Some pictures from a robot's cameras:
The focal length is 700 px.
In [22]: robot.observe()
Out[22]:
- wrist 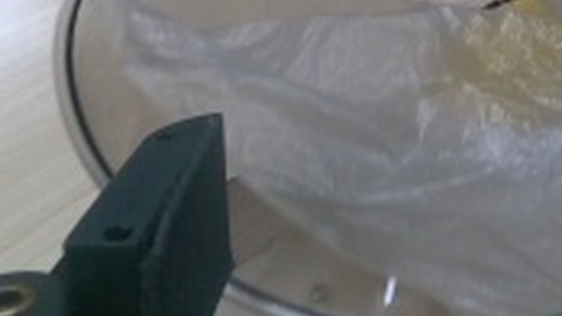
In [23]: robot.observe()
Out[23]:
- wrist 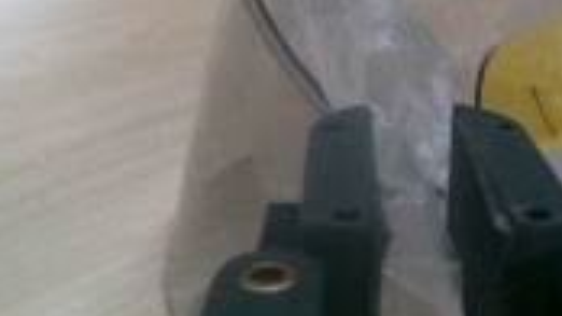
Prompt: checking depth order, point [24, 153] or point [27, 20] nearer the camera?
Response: I'd say point [24, 153].

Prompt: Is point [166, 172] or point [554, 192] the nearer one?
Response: Closer: point [554, 192]

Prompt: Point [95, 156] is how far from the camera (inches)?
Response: 11.9 inches from the camera.

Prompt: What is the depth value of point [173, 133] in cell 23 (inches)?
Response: 12.7 inches or so.

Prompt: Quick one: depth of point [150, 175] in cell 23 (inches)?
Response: 12.0 inches from the camera.

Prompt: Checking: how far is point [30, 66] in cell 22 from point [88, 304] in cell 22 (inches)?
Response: Somewhere around 12.7 inches.

